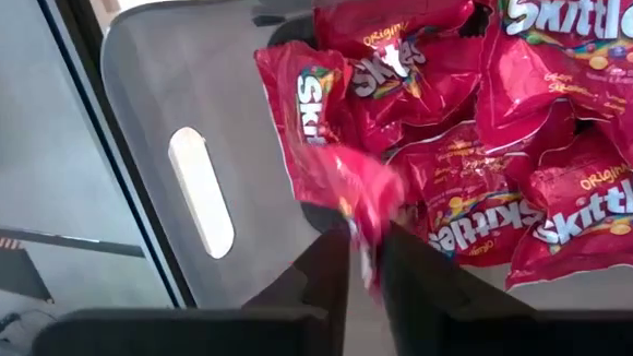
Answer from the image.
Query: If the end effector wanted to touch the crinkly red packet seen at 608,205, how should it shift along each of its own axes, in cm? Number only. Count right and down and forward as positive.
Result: +8.6, -0.3, +1.4
